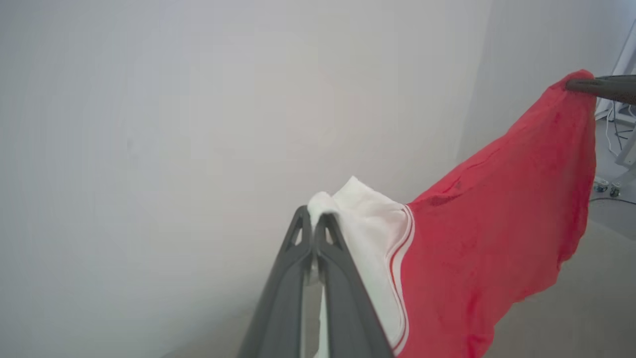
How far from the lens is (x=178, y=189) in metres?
0.449

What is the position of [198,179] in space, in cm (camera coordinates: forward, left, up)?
(45.2, 21.9, -1.3)

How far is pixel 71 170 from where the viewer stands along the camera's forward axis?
1.219 ft

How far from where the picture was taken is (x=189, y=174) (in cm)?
44.2

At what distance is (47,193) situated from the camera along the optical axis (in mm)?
379

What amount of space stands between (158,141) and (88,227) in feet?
0.704

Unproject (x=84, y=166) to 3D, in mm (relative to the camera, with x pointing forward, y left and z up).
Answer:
(375, 367, 9)

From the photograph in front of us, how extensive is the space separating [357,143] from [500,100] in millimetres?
435

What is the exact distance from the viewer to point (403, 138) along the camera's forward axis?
0.566 m

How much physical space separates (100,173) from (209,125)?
0.193 metres

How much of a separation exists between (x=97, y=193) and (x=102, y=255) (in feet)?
0.393

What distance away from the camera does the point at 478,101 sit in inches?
24.95

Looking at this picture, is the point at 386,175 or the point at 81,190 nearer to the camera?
the point at 81,190

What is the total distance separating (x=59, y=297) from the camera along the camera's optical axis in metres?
0.413

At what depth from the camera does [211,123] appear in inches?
16.03

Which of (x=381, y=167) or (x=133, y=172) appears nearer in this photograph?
(x=133, y=172)
